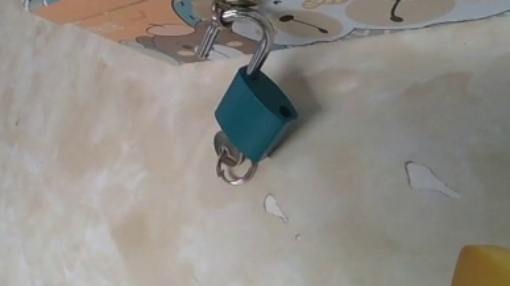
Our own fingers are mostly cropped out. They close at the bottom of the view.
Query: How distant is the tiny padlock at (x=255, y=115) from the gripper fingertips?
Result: I'd put it at 7.9 cm.
